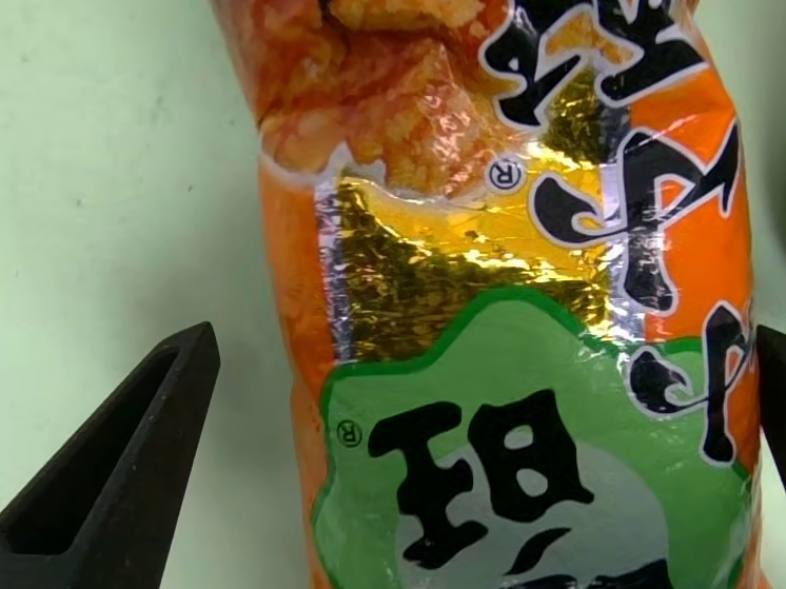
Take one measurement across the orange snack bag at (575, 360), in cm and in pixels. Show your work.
Real span: about 6.8 cm
Edge pixels: (292, 400), (753, 336)
Apparent span = sqrt((753 - 292)^2 + (400 - 336)^2) = 465 px
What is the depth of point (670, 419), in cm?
9.1
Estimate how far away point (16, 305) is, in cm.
14.1
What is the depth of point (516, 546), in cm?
9.8
